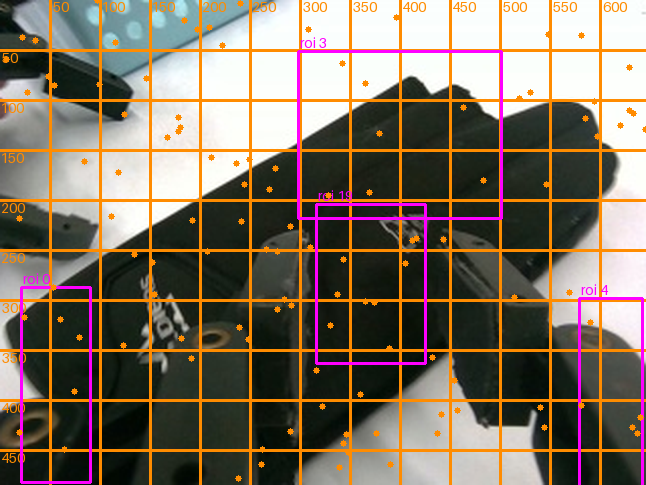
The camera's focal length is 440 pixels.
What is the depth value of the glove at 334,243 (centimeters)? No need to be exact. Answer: 16 cm.
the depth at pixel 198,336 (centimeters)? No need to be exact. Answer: 7 cm.
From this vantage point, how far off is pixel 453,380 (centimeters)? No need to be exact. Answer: 14 cm.
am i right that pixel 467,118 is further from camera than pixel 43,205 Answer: No.
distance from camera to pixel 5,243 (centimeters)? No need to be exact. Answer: 17 cm.
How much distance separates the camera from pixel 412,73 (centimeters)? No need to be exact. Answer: 23 cm.
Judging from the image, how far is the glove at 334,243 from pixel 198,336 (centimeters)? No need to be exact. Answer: 9 cm.
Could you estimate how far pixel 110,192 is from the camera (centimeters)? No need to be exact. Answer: 22 cm.
